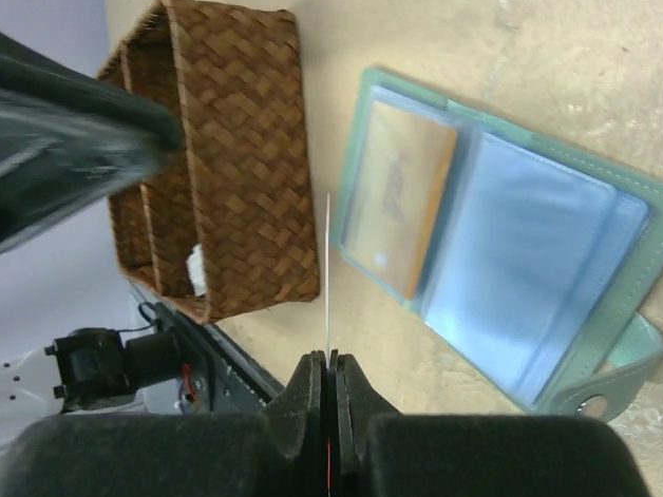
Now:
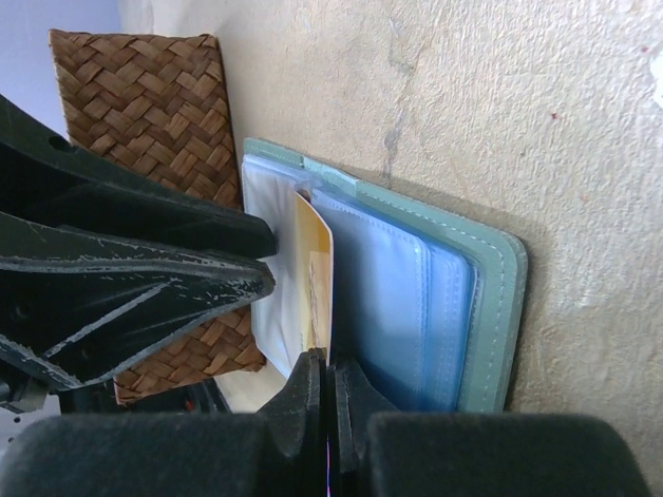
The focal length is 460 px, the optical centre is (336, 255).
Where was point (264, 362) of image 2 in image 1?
[318, 292]
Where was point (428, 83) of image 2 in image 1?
[529, 37]
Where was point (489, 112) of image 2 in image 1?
[577, 51]
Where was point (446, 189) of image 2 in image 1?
[539, 103]
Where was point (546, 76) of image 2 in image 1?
[620, 28]
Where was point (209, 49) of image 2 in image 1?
[288, 22]
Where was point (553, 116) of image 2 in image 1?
[625, 50]
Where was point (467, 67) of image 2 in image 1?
[562, 25]
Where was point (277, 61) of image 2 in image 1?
[369, 30]
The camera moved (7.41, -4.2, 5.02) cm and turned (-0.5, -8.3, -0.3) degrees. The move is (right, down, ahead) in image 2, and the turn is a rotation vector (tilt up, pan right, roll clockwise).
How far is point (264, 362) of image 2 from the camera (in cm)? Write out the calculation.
Same point in image 1: (318, 292)
Lens distortion: small
Corrected for the turn = (318, 292) rotated by (0.5, 8.3, 0.3) degrees = (385, 288)
Parallax in x = 385 - 264 = 121 px
Pixels from centre = 385 - 336 = 49 px
Depth = (focal length · move right - pixels from centre · move ahead) / parallax = (460 · 7.41 - 49 · 5.02) / 121 = (3408.6 - 245.98) / 121 = 3162.62 / 121 = 26.1 cm
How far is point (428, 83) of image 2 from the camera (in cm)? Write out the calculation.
Same point in image 1: (529, 37)
Lens distortion: small
Corrected for the turn = (529, 37) rotated by (0.5, 8.3, 0.3) degrees = (615, 16)
Parallax in x = 615 - 428 = 187 px
Pixels from centre = 615 - 336 = 279 px
Depth = (focal length · move right - pixels from centre · move ahead) / parallax = (460 · 7.41 - 279 · 5.02) / 187 = (3408.6 - 1400.58) / 187 = 2008.02 / 187 = 10.7 cm
